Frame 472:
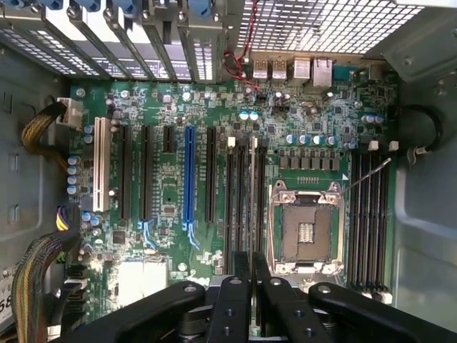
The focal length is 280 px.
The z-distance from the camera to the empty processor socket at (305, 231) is 278mm.
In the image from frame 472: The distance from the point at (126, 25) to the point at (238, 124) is 134mm.
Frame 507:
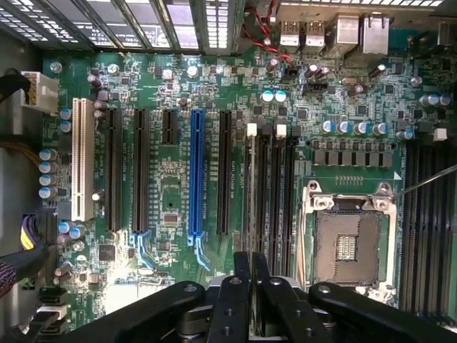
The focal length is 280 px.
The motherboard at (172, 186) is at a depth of 212mm.
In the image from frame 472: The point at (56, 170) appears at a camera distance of 258mm.
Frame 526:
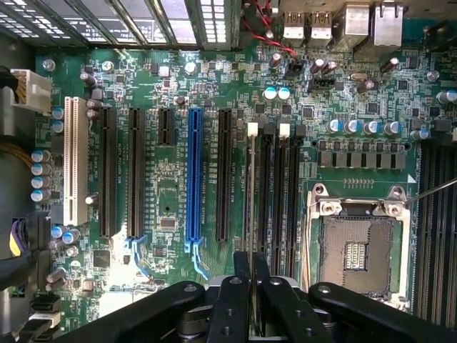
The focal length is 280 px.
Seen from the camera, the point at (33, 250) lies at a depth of 184mm.
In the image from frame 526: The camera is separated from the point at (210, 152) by 199mm.
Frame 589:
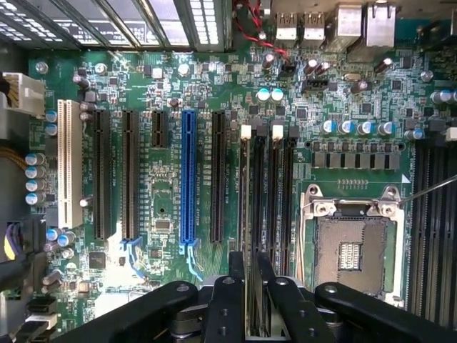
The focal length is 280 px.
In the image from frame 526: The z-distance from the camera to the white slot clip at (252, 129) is 180mm.
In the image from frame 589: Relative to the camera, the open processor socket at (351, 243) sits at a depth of 200mm.
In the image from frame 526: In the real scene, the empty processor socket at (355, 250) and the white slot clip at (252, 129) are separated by 114mm, point to point.
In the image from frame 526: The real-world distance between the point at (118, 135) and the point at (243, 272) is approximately 135mm.
